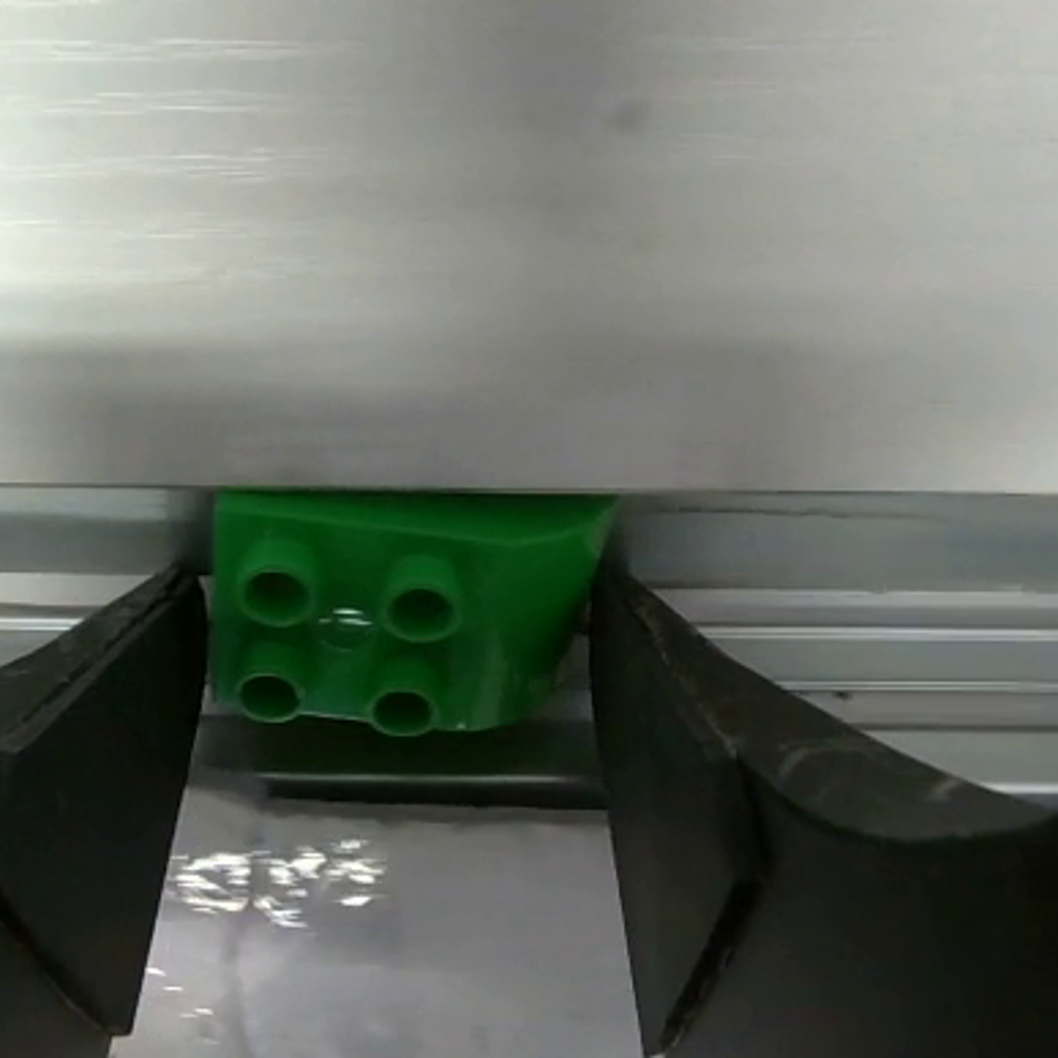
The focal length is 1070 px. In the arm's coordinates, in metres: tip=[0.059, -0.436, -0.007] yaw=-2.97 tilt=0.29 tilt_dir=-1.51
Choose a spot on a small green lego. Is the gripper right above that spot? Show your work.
Small green lego: pixel (404, 612)
Going straight down, the gripper lands at: (391, 594)
Error right in the picture ≈ 0.002 m
Error up in the picture ≈ 0.017 m
Picture right, in the arm's axes = (cos(yaw), sin(yaw)) = (cos(-2.97), sin(-2.97)) = (-0.985, -0.171)
Picture up, in the arm's axes = (-sin(yaw), cos(yaw)) = (0.171, -0.985)
Move = error right × picture right + error up × picture up = 0.002 × (-0.985, -0.171) + 0.017 × (0.171, -0.985) = (0.001, -0.017) m
Target = tip + move = (0.059, -0.436) + (0.001, -0.017) = (0.060, -0.453) m
Distance to move = √(0.001² + (-0.017)²) = 0.017 m
Lined up (within 0.02 m)? 0.017 < 0.02, so yes
